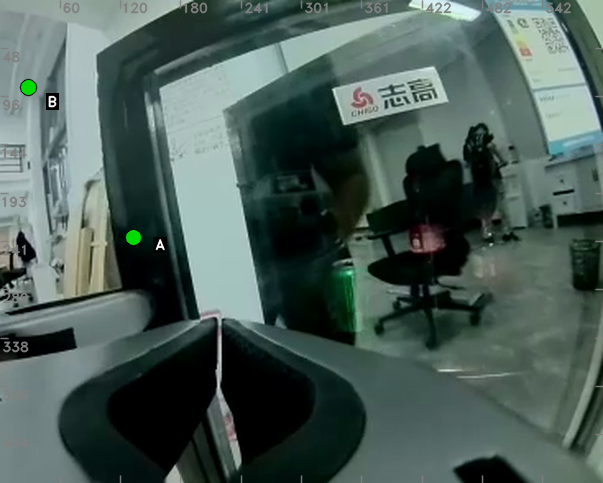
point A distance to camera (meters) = 0.14
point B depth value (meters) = 2.57
